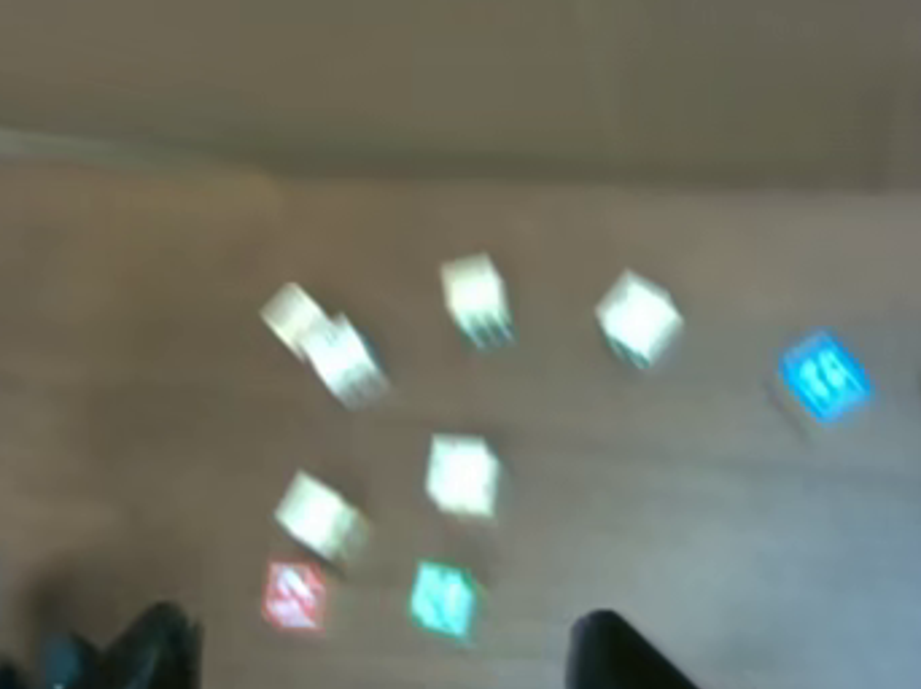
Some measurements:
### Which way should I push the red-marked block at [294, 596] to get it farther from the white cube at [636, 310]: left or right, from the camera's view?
left

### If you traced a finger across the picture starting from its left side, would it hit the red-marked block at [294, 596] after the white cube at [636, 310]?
no

